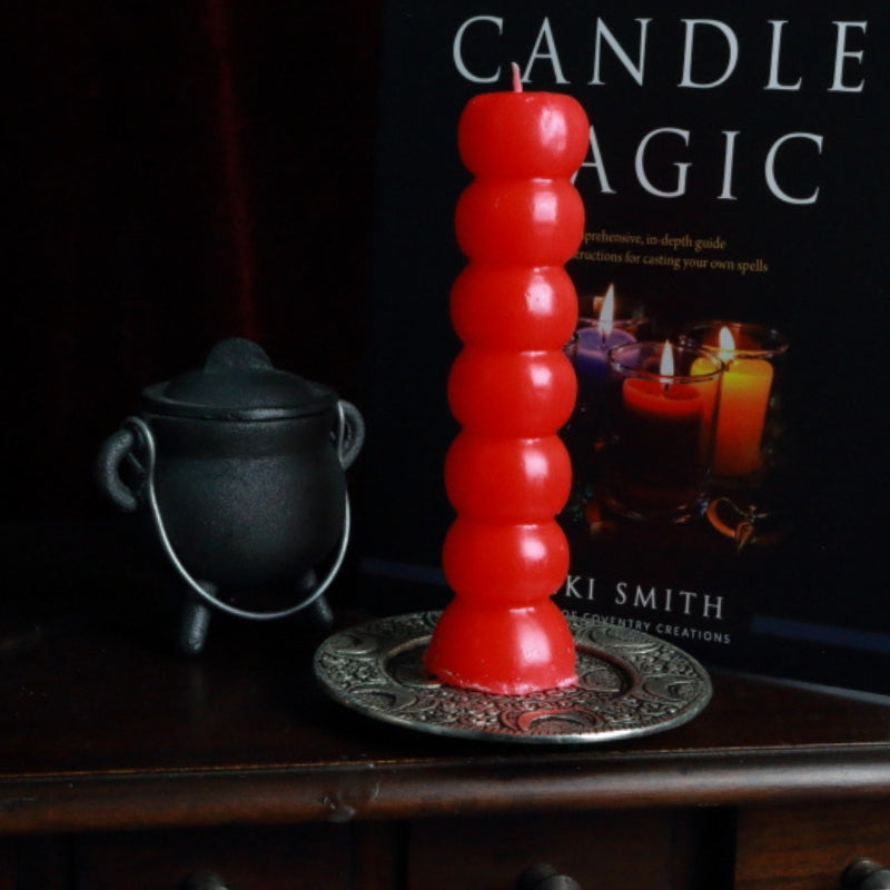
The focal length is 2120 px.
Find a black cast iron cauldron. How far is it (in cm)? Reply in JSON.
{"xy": [239, 480], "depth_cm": 62.8}
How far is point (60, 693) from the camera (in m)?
0.611
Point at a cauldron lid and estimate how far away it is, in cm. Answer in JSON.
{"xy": [238, 388], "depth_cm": 63.4}
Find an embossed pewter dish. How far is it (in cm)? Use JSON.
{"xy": [549, 715], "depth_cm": 57.6}
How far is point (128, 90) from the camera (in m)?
0.795
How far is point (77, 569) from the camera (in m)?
0.729
